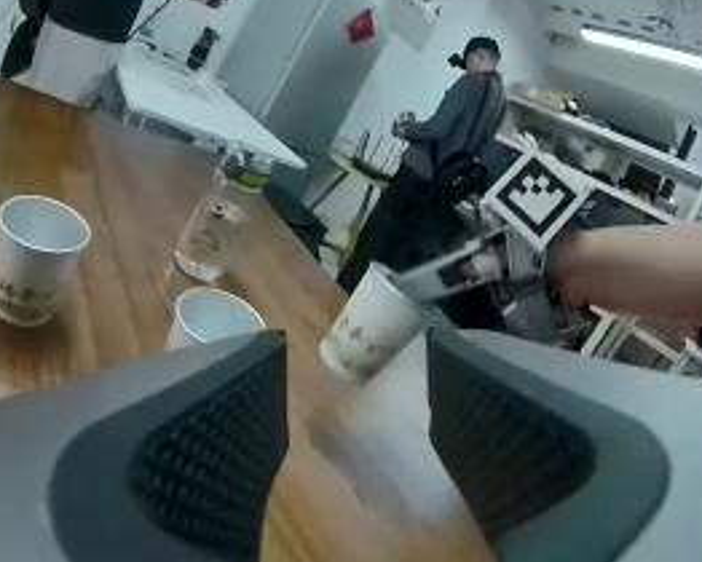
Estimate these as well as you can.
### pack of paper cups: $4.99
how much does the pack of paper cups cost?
$4.99

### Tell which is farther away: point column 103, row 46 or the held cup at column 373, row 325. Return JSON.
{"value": "point column 103, row 46"}

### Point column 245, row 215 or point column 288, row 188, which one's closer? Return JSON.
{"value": "point column 245, row 215"}

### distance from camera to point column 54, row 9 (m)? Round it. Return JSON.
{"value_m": 0.8}

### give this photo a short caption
gripper's view of paper cups on a wooden table

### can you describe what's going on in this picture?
a gripper camera looks out over a wooden table with a few paper cups and a clear bottle on it. an arm reaches in from the right with a device carrying a black and white square marker, right by a tilted cup. in the background, someone in a dark cap stands in a cluttered workspace.

